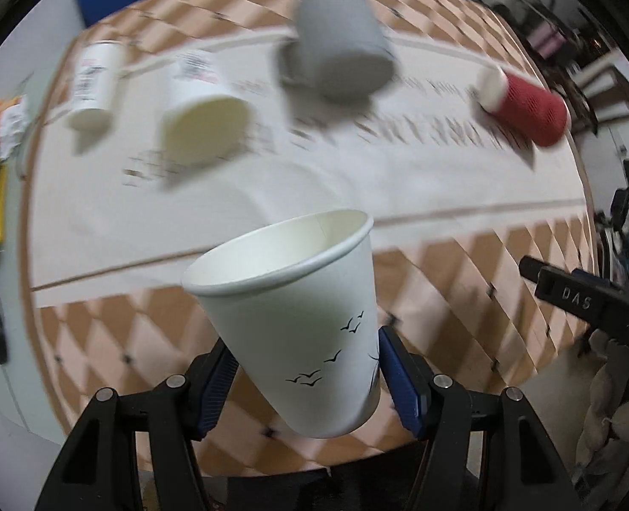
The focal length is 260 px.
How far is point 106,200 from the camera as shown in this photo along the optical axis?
21.0cm

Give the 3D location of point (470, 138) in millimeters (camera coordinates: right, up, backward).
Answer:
(195, 147, -260)

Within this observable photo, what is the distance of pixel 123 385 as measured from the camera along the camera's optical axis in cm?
19.9

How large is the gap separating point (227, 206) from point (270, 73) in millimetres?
162

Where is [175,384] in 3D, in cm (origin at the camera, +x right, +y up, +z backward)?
(-4.6, -4.3, -7.1)

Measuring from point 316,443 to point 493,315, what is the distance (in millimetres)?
245

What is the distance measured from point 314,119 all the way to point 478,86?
27.4cm

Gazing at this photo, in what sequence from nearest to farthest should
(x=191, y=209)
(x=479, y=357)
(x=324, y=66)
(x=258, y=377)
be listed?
(x=258, y=377) → (x=324, y=66) → (x=191, y=209) → (x=479, y=357)

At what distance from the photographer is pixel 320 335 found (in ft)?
0.252

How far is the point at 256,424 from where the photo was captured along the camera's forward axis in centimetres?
21.4

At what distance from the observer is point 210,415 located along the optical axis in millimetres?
69

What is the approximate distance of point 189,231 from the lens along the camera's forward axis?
0.719 ft

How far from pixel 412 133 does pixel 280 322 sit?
0.861 ft

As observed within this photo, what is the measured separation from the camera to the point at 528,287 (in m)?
0.258

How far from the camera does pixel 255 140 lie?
230mm

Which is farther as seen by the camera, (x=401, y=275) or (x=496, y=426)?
(x=401, y=275)

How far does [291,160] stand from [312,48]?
0.108m

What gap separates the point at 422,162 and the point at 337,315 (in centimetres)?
23.4

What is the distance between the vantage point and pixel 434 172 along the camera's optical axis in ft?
0.819

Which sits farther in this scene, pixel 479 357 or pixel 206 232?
pixel 479 357

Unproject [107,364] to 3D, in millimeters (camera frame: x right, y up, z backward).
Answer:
(-225, -118, -198)

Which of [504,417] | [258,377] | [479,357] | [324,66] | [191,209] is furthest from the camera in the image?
[479,357]
